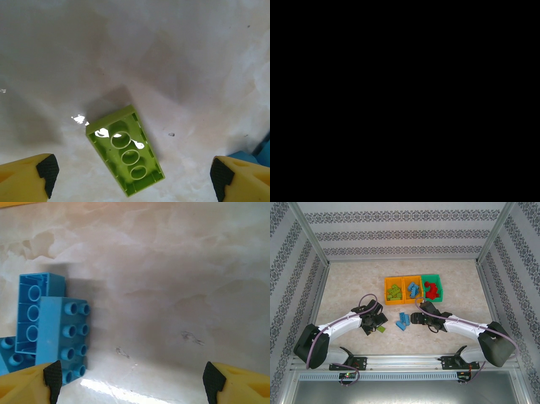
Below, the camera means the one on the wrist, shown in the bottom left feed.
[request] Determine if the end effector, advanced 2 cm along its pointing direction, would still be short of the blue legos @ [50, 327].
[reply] yes
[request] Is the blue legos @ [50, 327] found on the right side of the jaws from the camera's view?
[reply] no
